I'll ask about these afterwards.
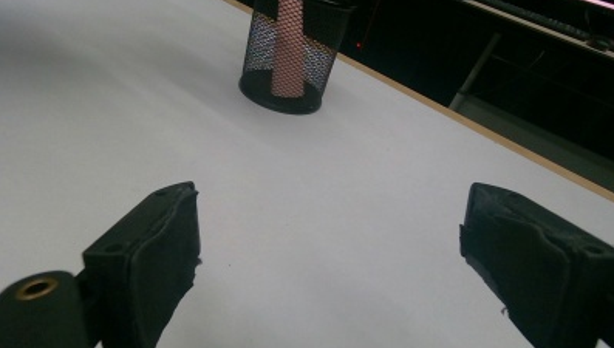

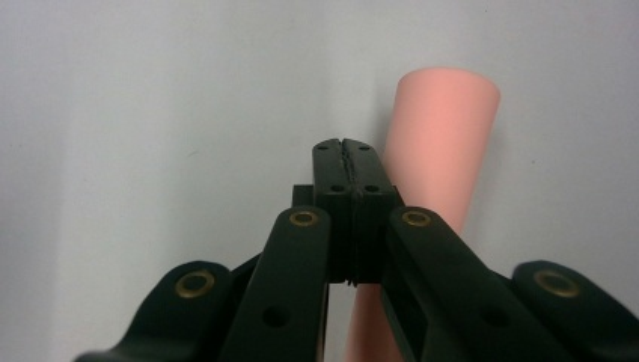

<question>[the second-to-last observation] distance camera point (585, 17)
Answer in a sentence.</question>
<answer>Point (585, 17) lies at roughly 124.1 cm from the camera.</answer>
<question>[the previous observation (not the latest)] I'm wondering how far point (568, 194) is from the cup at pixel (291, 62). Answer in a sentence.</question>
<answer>The 3D distance between the cup at pixel (291, 62) and point (568, 194) comes to 30.4 cm.</answer>
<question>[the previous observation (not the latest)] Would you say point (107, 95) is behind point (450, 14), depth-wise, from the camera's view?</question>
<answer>No.</answer>
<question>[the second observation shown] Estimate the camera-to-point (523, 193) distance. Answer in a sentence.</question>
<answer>Point (523, 193) sits 11.0 cm from the camera.</answer>
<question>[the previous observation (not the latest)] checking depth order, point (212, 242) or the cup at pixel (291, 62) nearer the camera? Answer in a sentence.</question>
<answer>Comparing how far point (212, 242) and the cup at pixel (291, 62) are from the camera, the nearer is point (212, 242).</answer>
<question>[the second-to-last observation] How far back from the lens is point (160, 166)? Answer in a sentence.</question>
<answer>The camera sees point (160, 166) at a depth of 20.5 cm.</answer>
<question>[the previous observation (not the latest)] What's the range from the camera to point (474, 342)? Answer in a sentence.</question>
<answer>Point (474, 342) lies at roughly 16.8 cm from the camera.</answer>
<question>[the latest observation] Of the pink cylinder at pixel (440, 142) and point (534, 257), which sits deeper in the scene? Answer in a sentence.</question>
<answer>Of the pink cylinder at pixel (440, 142) and point (534, 257), the one farther from the camera is point (534, 257).</answer>
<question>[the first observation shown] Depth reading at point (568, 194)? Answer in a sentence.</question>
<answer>Measured from the camera, point (568, 194) is 34.1 cm away.</answer>
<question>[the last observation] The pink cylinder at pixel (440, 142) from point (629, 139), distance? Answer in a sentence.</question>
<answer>The real-world distance between the pink cylinder at pixel (440, 142) and point (629, 139) is approximately 7.4 cm.</answer>
